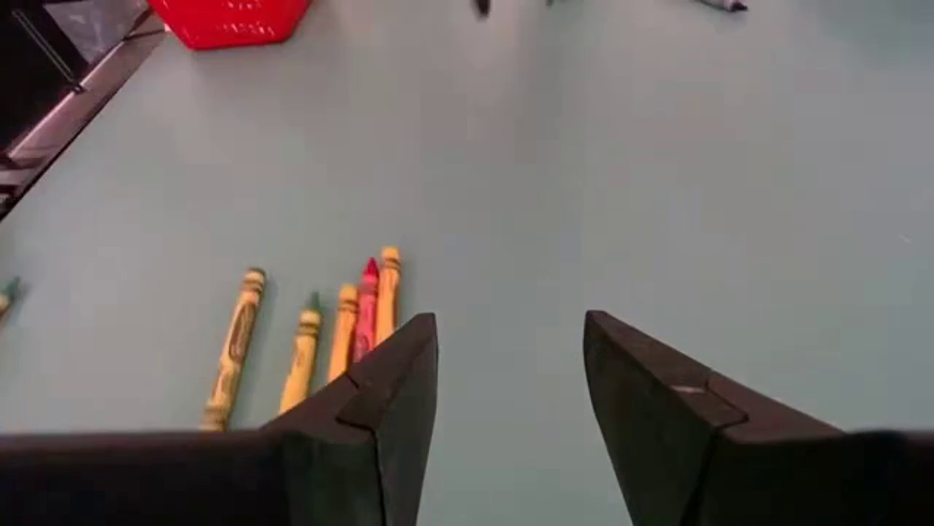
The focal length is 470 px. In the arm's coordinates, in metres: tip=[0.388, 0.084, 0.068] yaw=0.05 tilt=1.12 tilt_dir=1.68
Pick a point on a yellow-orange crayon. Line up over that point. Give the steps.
Yellow-orange crayon: pixel (310, 319)
Going straight down, the gripper lands at: (520, 458)
Gap right in the picture ≈ -0.083 m
Gap up in the picture ≈ 0.058 m
Picture right, in the arm's axes = (cos(yaw), sin(yaw)) = (cos(0.05), sin(0.05)) = (0.999, 0.050)
Picture up, in the arm's axes = (-sin(yaw), cos(yaw)) = (-0.050, 0.999)
Move = gap right * picture right + gap up * picture up = -0.083 * (0.999, 0.050) + 0.058 * (-0.050, 0.999) = (-0.086, 0.054) m
New position = tip + move = (0.388, 0.084) + (-0.086, 0.054) = (0.302, 0.138) m
Length of the move = sqrt((-0.086)^2 + 0.054^2) = 0.102 m
Lined up to begin with (within 0.02 m)? 0.102 >= 0.02, so no
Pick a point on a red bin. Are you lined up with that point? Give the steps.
Red bin: pixel (209, 22)
Going straight down, the gripper lands at: (520, 458)
Gap right in the picture ≈ -0.221 m
Gap up in the picture ≈ 0.334 m
Picture right, in the arm's axes = (cos(yaw), sin(yaw)) = (cos(0.05), sin(0.05)) = (0.999, 0.050)
Picture up, in the arm's axes = (-sin(yaw), cos(yaw)) = (-0.050, 0.999)
Move = gap right * picture right + gap up * picture up = -0.221 * (0.999, 0.050) + 0.334 * (-0.050, 0.999) = (-0.237, 0.323) m
New position = tip + move = (0.388, 0.084) + (-0.237, 0.323) = (0.151, 0.407) m
Length of the move = sqrt((-0.237)^2 + 0.323^2) = 0.401 m
Lined up (within 0.02 m)? 0.401 >= 0.02, so no
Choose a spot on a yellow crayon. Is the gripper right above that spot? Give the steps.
Yellow crayon: pixel (235, 349)
Going straight down, the gripper lands at: (520, 458)
Gap right in the picture ≈ -0.114 m
Gap up in the picture ≈ 0.046 m
Picture right, in the arm's axes = (cos(yaw), sin(yaw)) = (cos(0.05), sin(0.05)) = (0.999, 0.050)
Picture up, in the arm's axes = (-sin(yaw), cos(yaw)) = (-0.050, 0.999)
Move = gap right * picture right + gap up * picture up = -0.114 * (0.999, 0.050) + 0.046 * (-0.050, 0.999) = (-0.116, 0.040) m
New position = tip + move = (0.388, 0.084) + (-0.116, 0.040) = (0.272, 0.124) m
Length of the move = sqrt((-0.116)^2 + 0.040^2) = 0.123 m
Lined up (within 0.02 m)? 0.123 >= 0.02, so no
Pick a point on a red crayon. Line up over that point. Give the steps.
Red crayon: pixel (365, 330)
Going straight down, the gripper lands at: (520, 458)
Gap right in the picture ≈ -0.059 m
Gap up in the picture ≈ 0.050 m
Picture right, in the arm's axes = (cos(yaw), sin(yaw)) = (cos(0.05), sin(0.05)) = (0.999, 0.050)
Picture up, in the arm's axes = (-sin(yaw), cos(yaw)) = (-0.050, 0.999)
Move = gap right * picture right + gap up * picture up = -0.059 * (0.999, 0.050) + 0.050 * (-0.050, 0.999) = (-0.061, 0.047) m
New position = tip + move = (0.388, 0.084) + (-0.061, 0.047) = (0.327, 0.131) m
Length of the move = sqrt((-0.061)^2 + 0.047^2) = 0.077 m
Lined up to begin with (within 0.02 m)? 0.077 >= 0.02, so no
